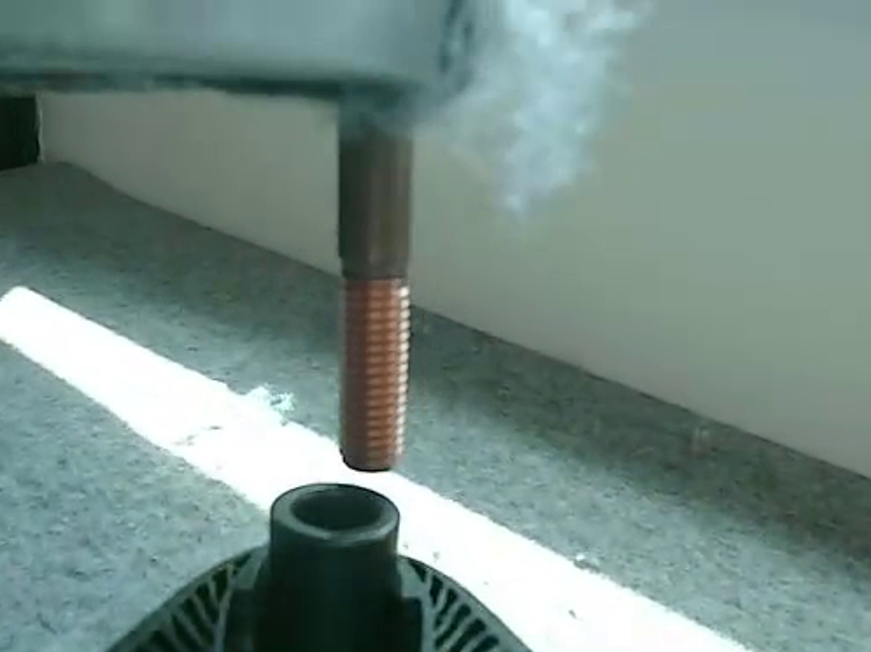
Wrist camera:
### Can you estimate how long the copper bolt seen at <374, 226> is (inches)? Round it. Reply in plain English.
Measured along its longest side, the copper bolt seen at <374, 226> is about 2 inches.

